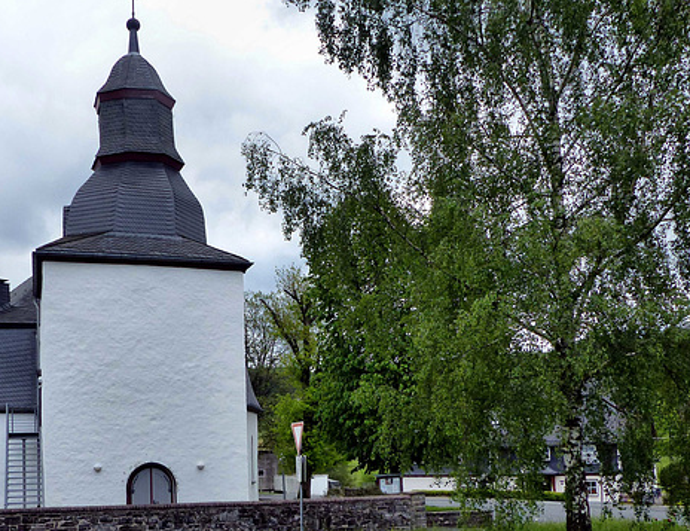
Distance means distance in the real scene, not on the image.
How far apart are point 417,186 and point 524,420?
4.23 metres

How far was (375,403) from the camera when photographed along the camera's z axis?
11.1 metres

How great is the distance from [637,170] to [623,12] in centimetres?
240

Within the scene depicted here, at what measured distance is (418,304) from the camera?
10.7 meters

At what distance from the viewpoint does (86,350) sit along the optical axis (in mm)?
17896

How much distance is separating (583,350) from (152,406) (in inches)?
497

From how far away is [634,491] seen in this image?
10.6 m

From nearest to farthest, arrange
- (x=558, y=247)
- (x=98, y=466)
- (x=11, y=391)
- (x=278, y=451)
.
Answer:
1. (x=558, y=247)
2. (x=98, y=466)
3. (x=11, y=391)
4. (x=278, y=451)

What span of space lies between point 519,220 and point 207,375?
1116 centimetres

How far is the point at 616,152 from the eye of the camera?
32.0ft

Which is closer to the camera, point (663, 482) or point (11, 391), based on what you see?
point (663, 482)

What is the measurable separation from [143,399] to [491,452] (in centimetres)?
1113

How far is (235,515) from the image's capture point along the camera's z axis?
13544 mm

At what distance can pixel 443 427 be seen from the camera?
32.3ft

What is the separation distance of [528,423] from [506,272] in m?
2.10

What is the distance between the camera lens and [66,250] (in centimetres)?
1804

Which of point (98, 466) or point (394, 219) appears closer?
point (394, 219)

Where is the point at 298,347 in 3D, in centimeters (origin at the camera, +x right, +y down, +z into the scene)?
(-221, 384, 3247)

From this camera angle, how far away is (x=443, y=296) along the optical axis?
10.0 m

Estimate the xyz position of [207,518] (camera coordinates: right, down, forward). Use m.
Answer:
(-2.69, 4.95, 13.29)

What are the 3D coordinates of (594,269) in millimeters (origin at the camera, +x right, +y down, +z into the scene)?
(3411, 70, 9801)

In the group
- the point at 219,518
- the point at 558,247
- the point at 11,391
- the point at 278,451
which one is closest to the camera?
the point at 558,247
